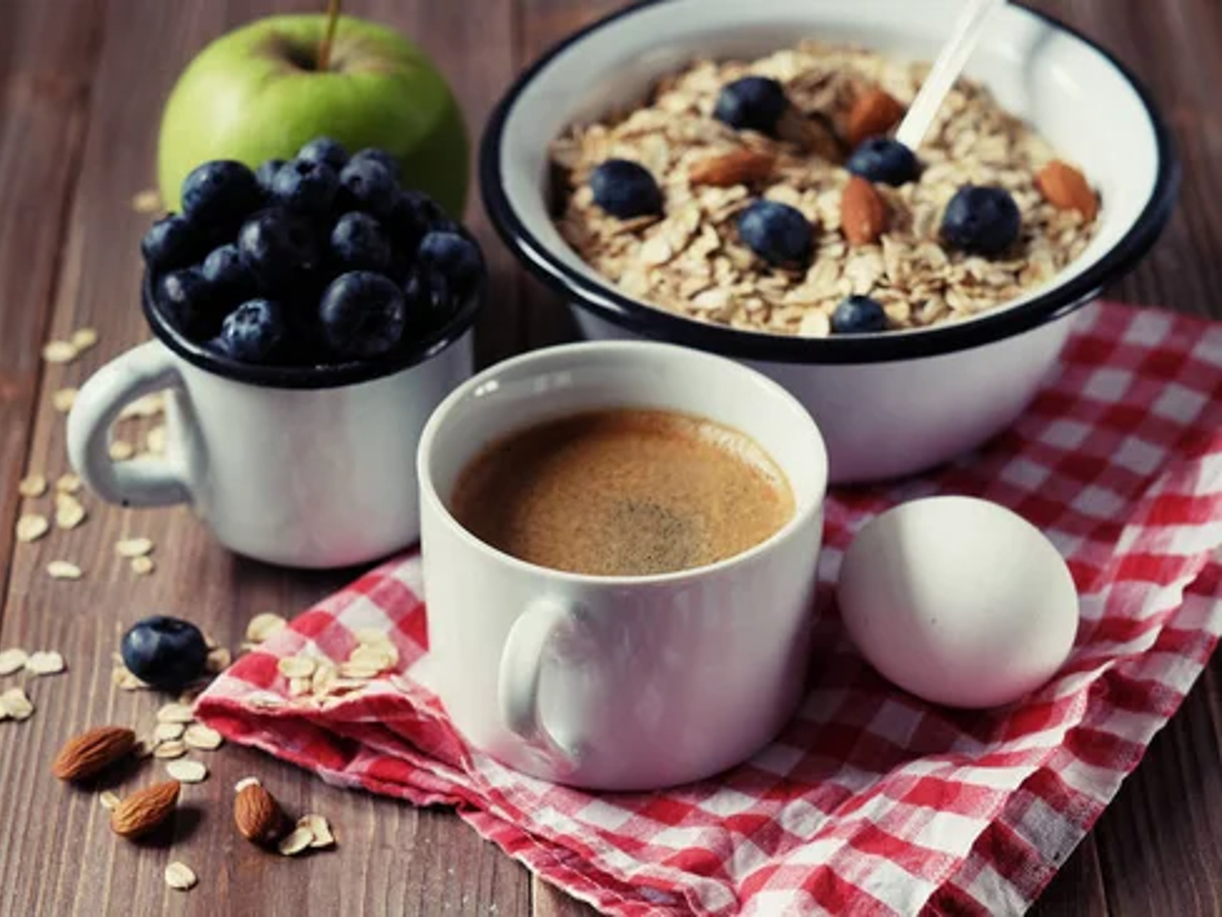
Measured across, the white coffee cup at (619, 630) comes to 8.0 cm.
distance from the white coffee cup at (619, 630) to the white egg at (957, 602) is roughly 7.6 cm
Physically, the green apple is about 7.2 cm in length.
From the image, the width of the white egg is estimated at 4.3 cm.
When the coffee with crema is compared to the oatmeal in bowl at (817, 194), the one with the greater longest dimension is the oatmeal in bowl.
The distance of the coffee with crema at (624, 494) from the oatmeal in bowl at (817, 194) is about 12.1 cm.
